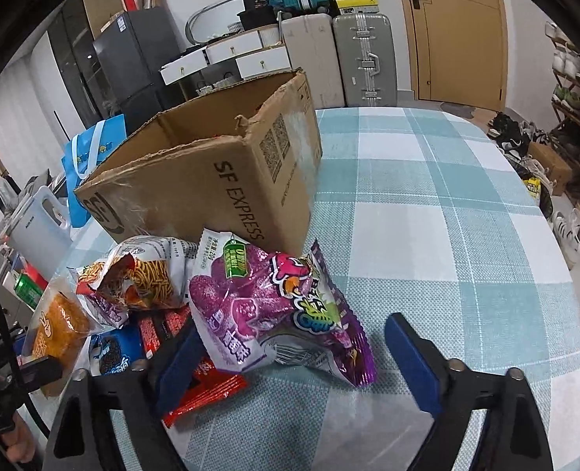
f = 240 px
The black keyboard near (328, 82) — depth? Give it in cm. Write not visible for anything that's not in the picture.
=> not visible
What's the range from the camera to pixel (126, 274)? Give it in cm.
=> 9.5 cm
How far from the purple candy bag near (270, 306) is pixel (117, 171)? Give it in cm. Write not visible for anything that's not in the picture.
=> 13.0 cm
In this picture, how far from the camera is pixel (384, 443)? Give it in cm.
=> 8.0 cm
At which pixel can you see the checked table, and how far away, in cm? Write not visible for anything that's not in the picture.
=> (462, 231), 15.6 cm
